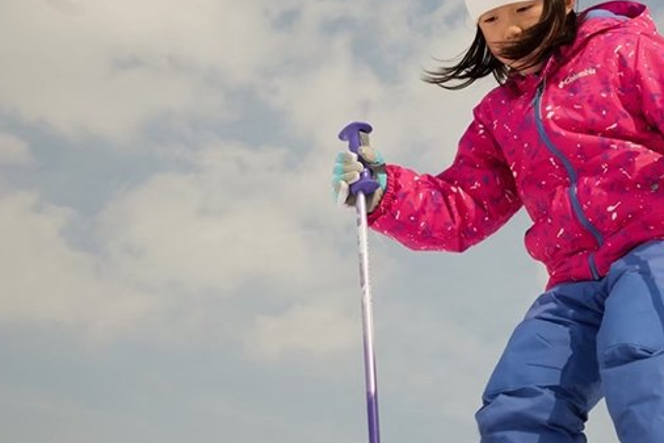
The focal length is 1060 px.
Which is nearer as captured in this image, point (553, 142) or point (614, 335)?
point (614, 335)

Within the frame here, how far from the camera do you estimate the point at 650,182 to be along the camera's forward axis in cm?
371

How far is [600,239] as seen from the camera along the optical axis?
3769 millimetres

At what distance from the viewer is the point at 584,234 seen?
150 inches

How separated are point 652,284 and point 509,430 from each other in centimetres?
68

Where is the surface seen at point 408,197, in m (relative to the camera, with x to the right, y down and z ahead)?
(0.33, -0.10, 4.58)

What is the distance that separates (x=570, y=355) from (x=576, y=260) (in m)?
0.38

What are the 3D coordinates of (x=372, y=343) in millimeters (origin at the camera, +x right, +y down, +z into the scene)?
(171, 487, 4358)

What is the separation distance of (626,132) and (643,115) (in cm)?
11

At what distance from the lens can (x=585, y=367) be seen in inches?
143

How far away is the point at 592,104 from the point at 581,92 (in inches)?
2.9

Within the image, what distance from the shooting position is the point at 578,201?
382 centimetres

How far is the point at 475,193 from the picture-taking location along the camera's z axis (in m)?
4.56

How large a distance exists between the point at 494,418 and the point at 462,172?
1346 mm

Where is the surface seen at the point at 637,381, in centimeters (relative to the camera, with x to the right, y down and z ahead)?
(92, 49, 317)

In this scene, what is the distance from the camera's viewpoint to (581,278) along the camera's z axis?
380cm

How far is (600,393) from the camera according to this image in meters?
3.71

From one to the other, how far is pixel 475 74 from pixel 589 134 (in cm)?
88

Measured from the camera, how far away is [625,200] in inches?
146
